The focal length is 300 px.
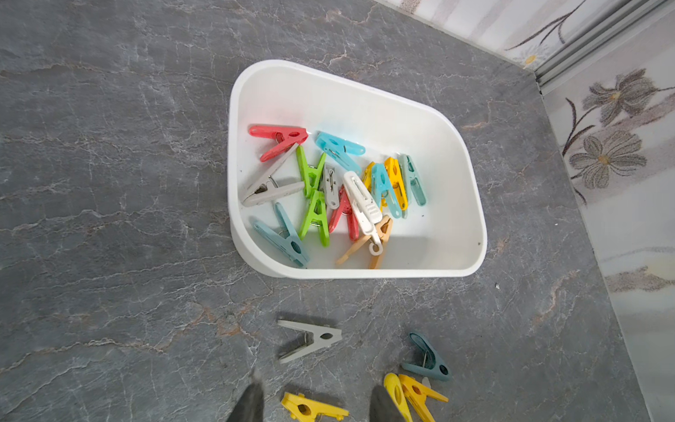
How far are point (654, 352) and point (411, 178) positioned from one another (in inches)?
21.99

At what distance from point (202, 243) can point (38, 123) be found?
135mm

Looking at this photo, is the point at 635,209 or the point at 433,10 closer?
the point at 433,10

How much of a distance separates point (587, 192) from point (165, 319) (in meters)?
0.764

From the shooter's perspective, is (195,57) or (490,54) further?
(490,54)

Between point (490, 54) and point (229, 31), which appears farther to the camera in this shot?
point (490, 54)

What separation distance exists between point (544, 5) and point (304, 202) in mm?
593

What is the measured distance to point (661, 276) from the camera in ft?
1.767

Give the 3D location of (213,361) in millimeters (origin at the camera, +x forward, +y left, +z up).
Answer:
(201, 90, -102)

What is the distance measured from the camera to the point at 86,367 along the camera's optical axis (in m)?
0.165

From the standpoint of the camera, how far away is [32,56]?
205mm

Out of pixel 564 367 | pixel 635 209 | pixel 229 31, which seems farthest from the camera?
pixel 635 209

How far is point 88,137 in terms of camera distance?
207mm

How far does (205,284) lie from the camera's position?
21.5 cm

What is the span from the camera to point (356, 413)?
242 mm

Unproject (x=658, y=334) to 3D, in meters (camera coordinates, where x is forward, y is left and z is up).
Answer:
(0.534, -0.540, -0.198)

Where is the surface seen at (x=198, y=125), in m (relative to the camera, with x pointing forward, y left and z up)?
(0.254, 0.122, 0.070)

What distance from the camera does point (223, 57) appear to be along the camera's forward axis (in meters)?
0.289

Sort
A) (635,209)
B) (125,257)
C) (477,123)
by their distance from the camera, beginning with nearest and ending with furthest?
(125,257) < (477,123) < (635,209)

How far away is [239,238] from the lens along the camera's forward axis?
6.98 inches

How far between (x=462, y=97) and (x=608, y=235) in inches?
15.68

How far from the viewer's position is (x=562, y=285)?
0.456 meters
